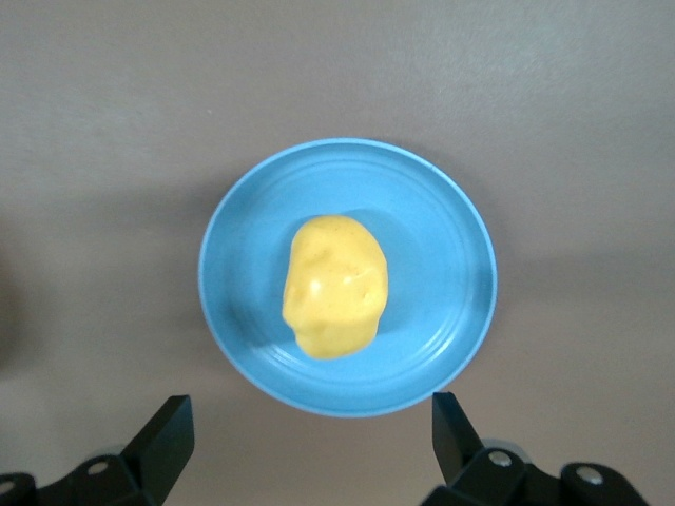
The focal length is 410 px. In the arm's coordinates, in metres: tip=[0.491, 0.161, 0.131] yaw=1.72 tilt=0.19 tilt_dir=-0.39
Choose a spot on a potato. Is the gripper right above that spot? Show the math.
Potato: at (335, 285)
Going straight down, the gripper lands at: (333, 318)
Gap right in the image ≈ 0.001 m
Gap up in the image ≈ 0.019 m
Image right, in the arm's axes = (cos(yaw), sin(yaw)) = (cos(1.72), sin(1.72)) = (-0.149, 0.989)
Image up, in the arm's axes = (-sin(yaw), cos(yaw)) = (-0.989, -0.149)
Move = gap right × image right + gap up × image up = 0.001 × (-0.149, 0.989) + 0.019 × (-0.989, -0.149) = (-0.019, -0.002) m
Target = tip + move = (0.491, 0.161) + (-0.019, -0.002) = (0.472, 0.159) m
Distance to move = √((-0.019)² + (-0.002)²) = 0.019 m
Lined up (within 0.02 m)? 0.019 < 0.02, so yes
